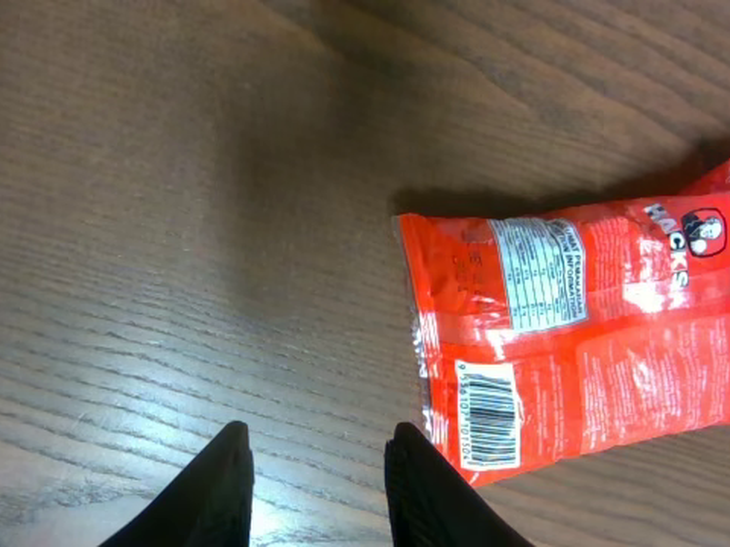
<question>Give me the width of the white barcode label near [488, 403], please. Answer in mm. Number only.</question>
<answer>22</answer>
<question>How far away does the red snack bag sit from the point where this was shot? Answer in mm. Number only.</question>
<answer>180</answer>
